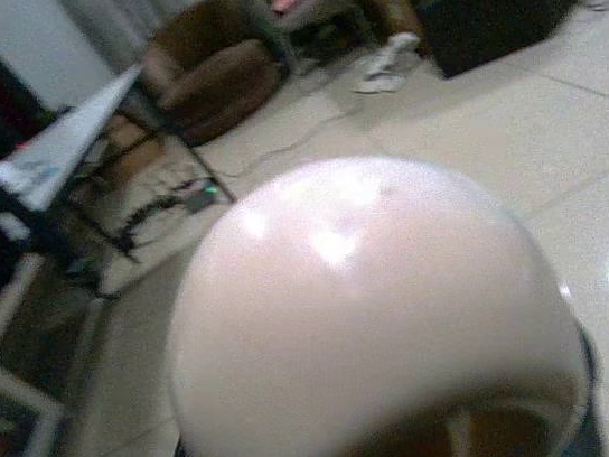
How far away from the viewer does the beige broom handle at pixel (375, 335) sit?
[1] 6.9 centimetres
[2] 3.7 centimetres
1

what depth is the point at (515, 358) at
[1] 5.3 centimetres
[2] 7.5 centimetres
2

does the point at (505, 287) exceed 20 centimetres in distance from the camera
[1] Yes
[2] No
2

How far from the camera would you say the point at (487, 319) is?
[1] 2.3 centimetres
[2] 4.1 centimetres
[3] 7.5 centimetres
3

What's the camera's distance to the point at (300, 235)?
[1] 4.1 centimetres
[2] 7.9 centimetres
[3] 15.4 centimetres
2

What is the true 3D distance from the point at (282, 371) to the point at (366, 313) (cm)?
1.6 centimetres

